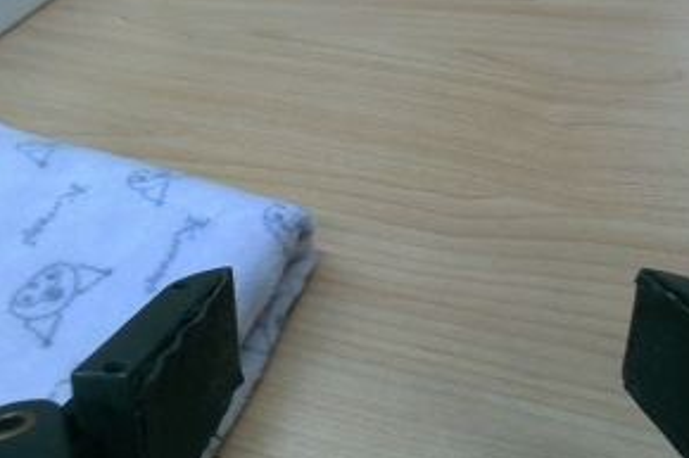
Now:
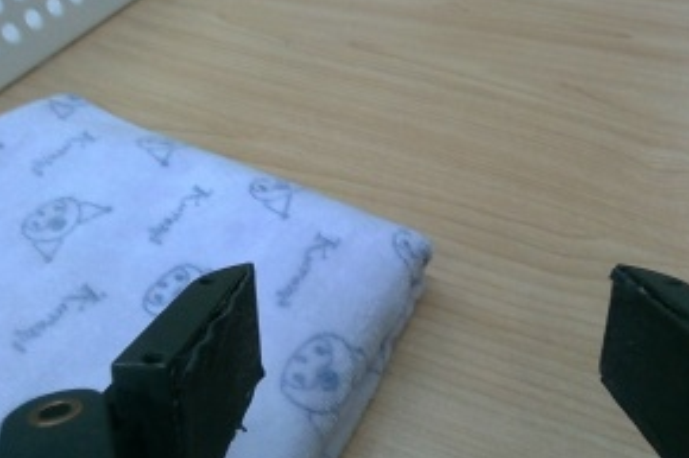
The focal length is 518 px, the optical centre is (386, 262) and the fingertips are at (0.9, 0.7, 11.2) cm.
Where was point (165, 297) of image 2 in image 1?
[34, 298]
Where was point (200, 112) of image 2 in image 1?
[98, 115]
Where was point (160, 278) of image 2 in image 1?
[30, 279]
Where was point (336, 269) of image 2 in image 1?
[201, 248]
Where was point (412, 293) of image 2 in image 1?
[293, 267]
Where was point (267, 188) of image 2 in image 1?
[145, 178]
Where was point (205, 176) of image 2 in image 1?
[83, 173]
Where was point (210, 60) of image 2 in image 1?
[111, 63]
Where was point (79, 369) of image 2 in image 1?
out of view
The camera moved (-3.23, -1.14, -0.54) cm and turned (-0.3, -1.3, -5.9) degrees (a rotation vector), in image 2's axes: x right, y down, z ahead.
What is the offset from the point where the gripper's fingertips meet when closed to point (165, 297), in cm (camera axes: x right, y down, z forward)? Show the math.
Same point in image 1: (34, 298)
Lens distortion: small
Without the rotation = (34, 298) rotated by (0.3, 1.3, 5.9) degrees = (49, 260)
Parallax in x = 49 - 165 = -116 px
Pixels from centre = 49 - 386 = -337 px
Depth = (focal length * move right - pixels from centre * move ahead) / parallax = (518 * (-3.23) - (-337) * (-0.54)) / (-116) = (-1673.14 - 181.98) / (-116) = -1855.12 / (-116) = 16.0 cm
Right of the camera = (x - centre x) * depth / focal length = (165 - 386) * 16.0 / 518 = -6.8 cm
Down from the camera = (y - centre y) * depth / focal length = (297 - 262) * 16.0 / 518 = 1.1 cm
From the fingertips = (right, down, depth) - fingertips = (-6.8, 1.1, 16.0) - (0.9, 0.7, 11.2) = (-7.7, 0.4, 4.8) cm
Would closing now pinch that exact spot? no
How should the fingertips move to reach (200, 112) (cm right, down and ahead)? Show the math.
Same point in image 1: (98, 115)
Lens distortion: small
Without the rotation = (98, 115) rotated by (0.3, 1.3, 5.9) degrees = (129, 86)
Parallax in x = 129 - 200 = -71 px
Pixels from centre = 129 - 386 = -257 px
Depth = (focal length * move right - pixels from centre * move ahead) / parallax = (518 * (-3.23) - (-257) * (-0.54)) / (-71) = (-1673.14 - 138.78) / (-71) = -1811.92 / (-71) = 25.5 cm
Right of the camera = (x - centre x) * depth / focal length = (200 - 386) * 25.5 / 518 = -9.2 cm
Down from the camera = (y - centre y) * depth / focal length = (112 - 262) * 25.5 / 518 = -7.4 cm
From the fingertips = (right, down, depth) - fingertips = (-9.2, -7.4, 25.5) - (0.9, 0.7, 11.2) = (-10.1, -8.1, 14.3) cm
Would closing now pinch that exact spot? no
